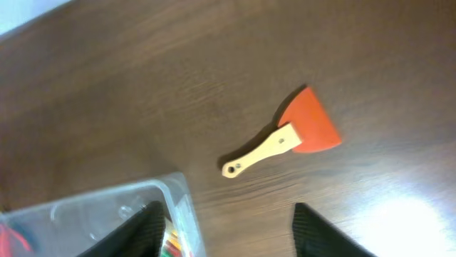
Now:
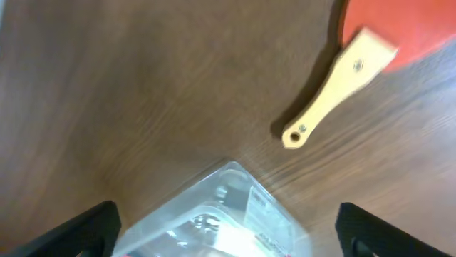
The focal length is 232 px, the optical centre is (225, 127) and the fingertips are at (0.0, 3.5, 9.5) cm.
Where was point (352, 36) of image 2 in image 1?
[283, 124]
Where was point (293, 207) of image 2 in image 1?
[207, 227]
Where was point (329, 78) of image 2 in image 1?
[264, 141]
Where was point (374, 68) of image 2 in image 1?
[288, 146]
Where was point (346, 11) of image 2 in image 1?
[285, 110]
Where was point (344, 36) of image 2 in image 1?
[280, 122]
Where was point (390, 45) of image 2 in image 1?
[300, 137]
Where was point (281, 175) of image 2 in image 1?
[210, 198]
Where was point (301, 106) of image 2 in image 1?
[242, 152]
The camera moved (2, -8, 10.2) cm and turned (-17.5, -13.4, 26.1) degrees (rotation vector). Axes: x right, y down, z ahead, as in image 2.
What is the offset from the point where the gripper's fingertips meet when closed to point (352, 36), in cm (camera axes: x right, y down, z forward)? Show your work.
Same point in image 1: (283, 124)
Lens distortion: small
With the camera's turn undone = (283, 124) rotated by (17.5, 13.4, -26.1) degrees = (324, 5)
Parallax in y = 5 - 36 = -31 px
Pixels from centre = 5 - 127 = -122 px
Depth = (focal length * move down - pixels from centre * move ahead) / parallax = (232 * (-8) - (-122) * 10.2) / (-31) = (-1856 - (-1244.4)) / (-31) = -611.6 / (-31) = 19.7 cm
Right of the camera = (x - centre x) * depth / focal length = (352 - 225) * 19.7 / 232 = 10.8 cm
Down from the camera = (y - centre y) * depth / focal length = (36 - 127) * 19.7 / 232 = -7.7 cm
From the fingertips = (right, down, depth) - fingertips = (10.8, -7.7, 19.7) - (0.0, 3.5, 9.5) = (10.8, -11.2, 10.2) cm
Between the fingers? no
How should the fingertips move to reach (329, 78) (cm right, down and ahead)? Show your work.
Same point in image 1: (264, 141)
Lens distortion: small
With the camera's turn undone = (264, 141) rotated by (17.5, 13.4, -26.1) degrees = (310, 35)
Parallax in y = 35 - 78 = -43 px
Pixels from centre = 35 - 127 = -92 px
Depth = (focal length * move down - pixels from centre * move ahead) / parallax = (232 * (-8) - (-92) * 10.2) / (-43) = (-1856 - (-938.4)) / (-43) = -917.6 / (-43) = 21.3 cm
Right of the camera = (x - centre x) * depth / focal length = (329 - 225) * 21.3 / 232 = 9.5 cm
Down from the camera = (y - centre y) * depth / focal length = (78 - 127) * 21.3 / 232 = -4.5 cm
From the fingertips = (right, down, depth) - fingertips = (9.5, -4.5, 21.3) - (0.0, 3.5, 9.5) = (9.5, -8.0, 11.8) cm
Between the fingers? no
